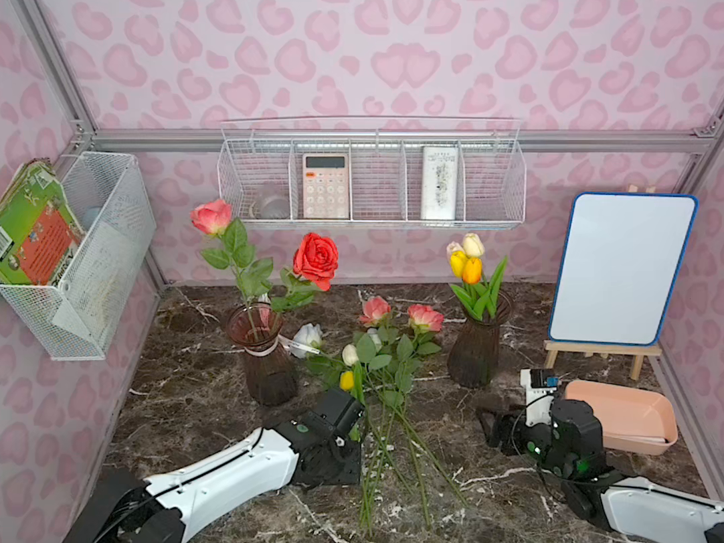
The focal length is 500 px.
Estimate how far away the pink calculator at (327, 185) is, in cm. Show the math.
Edges: (327, 151), (327, 219)
Actual size ~ 13.0 cm
Apparent size = 219 - 151 = 68 px
Distance from the camera = focal length * actual size / apparent size = 500 * 13.0 / 68 = 95.6 cm
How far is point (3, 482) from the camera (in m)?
0.762
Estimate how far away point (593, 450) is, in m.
0.692
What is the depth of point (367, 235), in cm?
117.0
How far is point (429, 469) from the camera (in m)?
0.926
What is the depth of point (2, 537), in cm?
76.1
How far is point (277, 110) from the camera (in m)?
0.954
